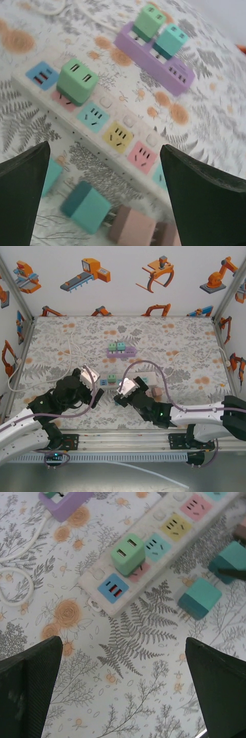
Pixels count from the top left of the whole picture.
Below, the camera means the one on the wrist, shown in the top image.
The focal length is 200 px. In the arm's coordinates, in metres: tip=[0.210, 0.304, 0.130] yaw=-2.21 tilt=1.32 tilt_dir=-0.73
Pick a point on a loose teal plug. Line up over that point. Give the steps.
Loose teal plug: at (87, 206)
Where the gripper would land: (72, 176)
Offset right in the picture: about 0.014 m
Offset up in the picture: about -0.036 m
Picture right, in the arm's axes = (cos(yaw), sin(yaw)) = (cos(-2.21), sin(-2.21)) = (-0.597, -0.803)
Picture up, in the arm's axes = (-sin(yaw), cos(yaw)) = (0.803, -0.597)
Move = offset right * picture right + offset up * picture up = 0.014 * (-0.597, -0.803) + (-0.036) * (0.803, -0.597) = (-0.037, 0.010) m
New position = tip + move = (0.210, 0.304) + (-0.037, 0.010) = (0.173, 0.314) m
Length of the move = sqrt((-0.037)^2 + 0.010^2) = 0.038 m
Lined up before moving (within 0.02 m)? 0.038 >= 0.02, so no
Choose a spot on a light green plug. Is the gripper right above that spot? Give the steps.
Light green plug: at (77, 81)
Where the gripper would land: (72, 176)
Offset right in the picture: about -0.016 m, ignoring height (the point only appears right of the landing spot because of the viewpoint)
Offset up in the picture: about 0.090 m
Picture right, in the arm's axes = (cos(yaw), sin(yaw)) = (cos(-2.21), sin(-2.21)) = (-0.597, -0.803)
Picture up, in the arm's axes = (-sin(yaw), cos(yaw)) = (0.803, -0.597)
Move = offset right * picture right + offset up * picture up = -0.016 * (-0.597, -0.803) + 0.090 * (0.803, -0.597) = (0.082, -0.041) m
New position = tip + move = (0.210, 0.304) + (0.082, -0.041) = (0.292, 0.263) m
Length of the move = sqrt(0.082^2 + (-0.041)^2) = 0.092 m
Lined up (within 0.02 m)? 0.092 >= 0.02, so no
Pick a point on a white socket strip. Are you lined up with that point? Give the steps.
White socket strip: at (122, 111)
Where the gripper would land: (72, 176)
Offset right in the picture: about 0.058 m
Offset up in the picture: about 0.089 m
Picture right, in the arm's axes = (cos(yaw), sin(yaw)) = (cos(-2.21), sin(-2.21)) = (-0.597, -0.803)
Picture up, in the arm's axes = (-sin(yaw), cos(yaw)) = (0.803, -0.597)
Move = offset right * picture right + offset up * picture up = 0.058 * (-0.597, -0.803) + 0.089 * (0.803, -0.597) = (0.037, -0.100) m
New position = tip + move = (0.210, 0.304) + (0.037, -0.100) = (0.247, 0.204) m
Length of the move = sqrt(0.037^2 + (-0.100)^2) = 0.107 m
Lined up (within 0.02 m)? 0.107 >= 0.02, so no
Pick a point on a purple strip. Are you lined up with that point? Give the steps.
Purple strip: at (156, 60)
Where the gripper would land: (72, 176)
Offset right in the picture: about 0.125 m
Offset up in the picture: about 0.202 m
Picture right, in the arm's axes = (cos(yaw), sin(yaw)) = (cos(-2.21), sin(-2.21)) = (-0.597, -0.803)
Picture up, in the arm's axes = (-sin(yaw), cos(yaw)) = (0.803, -0.597)
Move = offset right * picture right + offset up * picture up = 0.125 * (-0.597, -0.803) + 0.202 * (0.803, -0.597) = (0.088, -0.221) m
New position = tip + move = (0.210, 0.304) + (0.088, -0.221) = (0.298, 0.083) m
Length of the move = sqrt(0.088^2 + (-0.221)^2) = 0.238 m
Lined up (within 0.02 m)? 0.238 >= 0.02, so no
